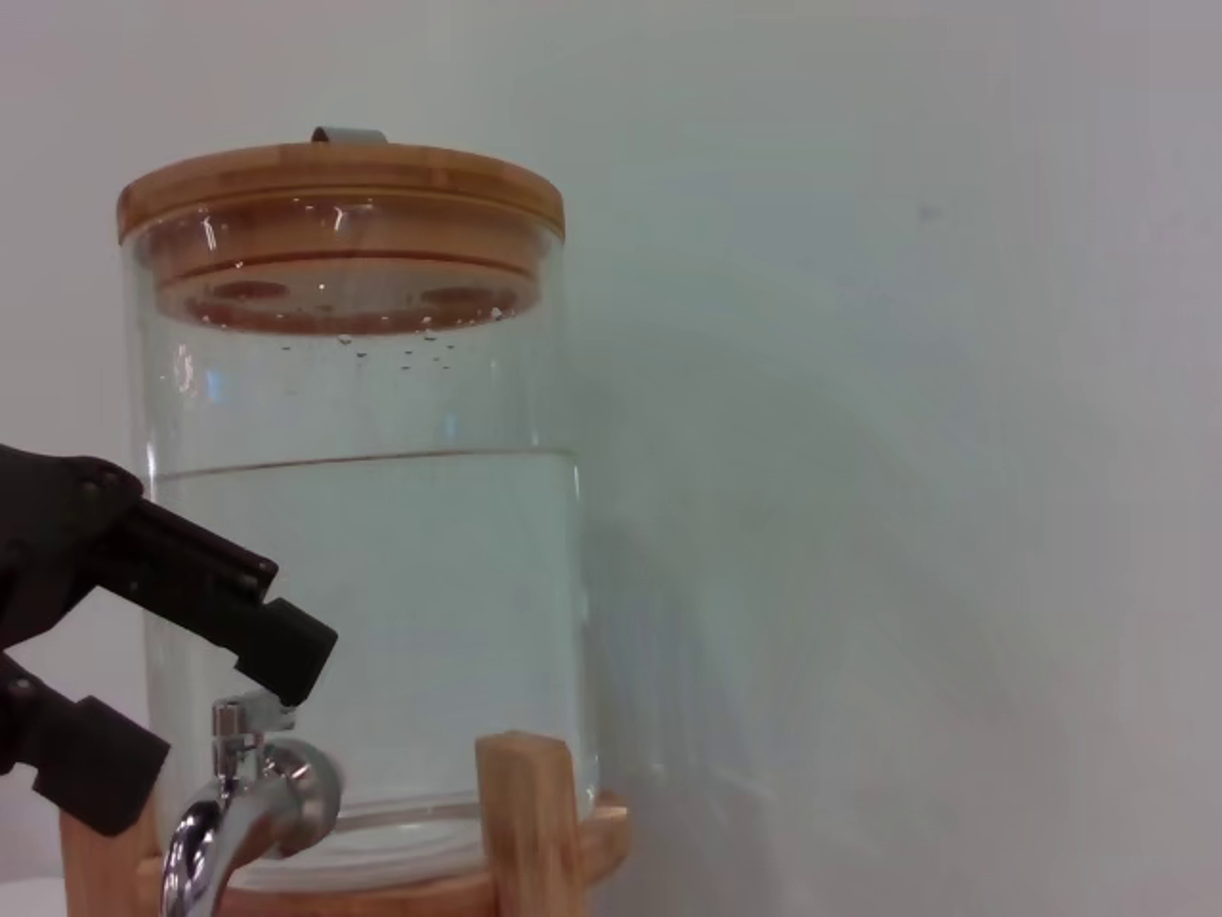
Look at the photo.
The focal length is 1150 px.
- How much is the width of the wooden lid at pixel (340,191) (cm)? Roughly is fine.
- A grasp on the wooden lid at pixel (340,191) requires a jaw opening of about 6cm.
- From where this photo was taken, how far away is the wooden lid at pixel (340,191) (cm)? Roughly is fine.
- From the lens, the wooden lid at pixel (340,191) is about 35cm away.
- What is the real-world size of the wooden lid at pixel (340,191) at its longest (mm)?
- The real-world length of the wooden lid at pixel (340,191) comes to approximately 145mm.
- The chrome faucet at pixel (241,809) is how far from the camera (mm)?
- From where the picture was taken, the chrome faucet at pixel (241,809) is about 316mm away.
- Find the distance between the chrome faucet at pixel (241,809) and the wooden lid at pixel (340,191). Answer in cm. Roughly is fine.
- The actual distance between the chrome faucet at pixel (241,809) and the wooden lid at pixel (340,191) is close to 18cm.
